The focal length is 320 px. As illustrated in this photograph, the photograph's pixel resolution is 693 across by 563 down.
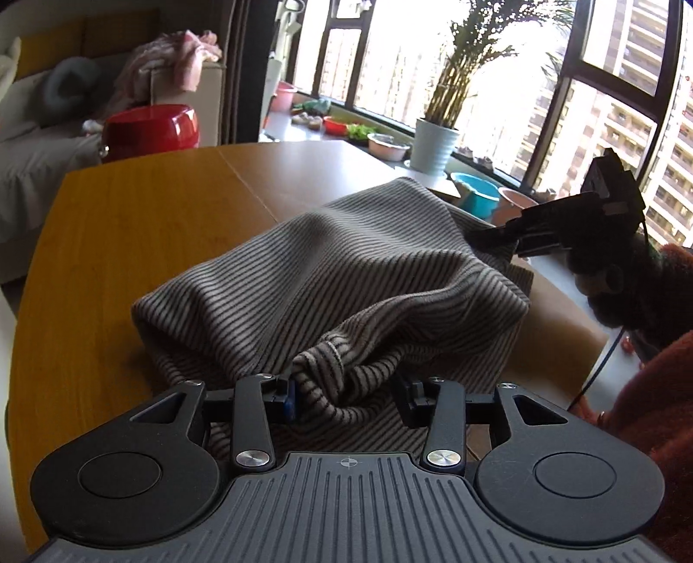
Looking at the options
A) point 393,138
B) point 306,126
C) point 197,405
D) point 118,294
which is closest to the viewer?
point 197,405

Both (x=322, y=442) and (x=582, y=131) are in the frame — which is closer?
(x=322, y=442)

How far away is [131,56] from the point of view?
658 mm

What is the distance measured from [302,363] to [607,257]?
27.7 centimetres

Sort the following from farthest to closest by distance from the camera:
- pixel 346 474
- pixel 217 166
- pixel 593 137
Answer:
pixel 593 137, pixel 217 166, pixel 346 474

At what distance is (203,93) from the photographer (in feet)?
2.554

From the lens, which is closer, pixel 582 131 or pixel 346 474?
pixel 346 474

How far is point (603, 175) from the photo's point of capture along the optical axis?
23.0 centimetres

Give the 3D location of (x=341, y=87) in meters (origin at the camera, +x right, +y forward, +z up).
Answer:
(-0.067, 2.884, 2.032)

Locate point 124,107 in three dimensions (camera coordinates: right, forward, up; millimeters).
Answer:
(-691, 707, 552)

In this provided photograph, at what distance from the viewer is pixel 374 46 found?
236.9 centimetres

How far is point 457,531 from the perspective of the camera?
0.041m

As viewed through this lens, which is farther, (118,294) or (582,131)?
(582,131)

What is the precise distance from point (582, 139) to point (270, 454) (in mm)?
2181

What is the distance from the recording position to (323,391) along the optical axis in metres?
0.127

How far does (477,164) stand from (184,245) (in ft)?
7.009

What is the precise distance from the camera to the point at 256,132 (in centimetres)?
148.6

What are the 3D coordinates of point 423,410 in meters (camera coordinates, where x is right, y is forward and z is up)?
(0.023, 0.092, -0.038)

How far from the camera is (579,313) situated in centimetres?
30.9

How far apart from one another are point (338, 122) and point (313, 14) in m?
1.718

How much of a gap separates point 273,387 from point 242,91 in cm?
152.0

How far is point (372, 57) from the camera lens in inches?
95.91

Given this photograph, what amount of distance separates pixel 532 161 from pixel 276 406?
85.85 inches
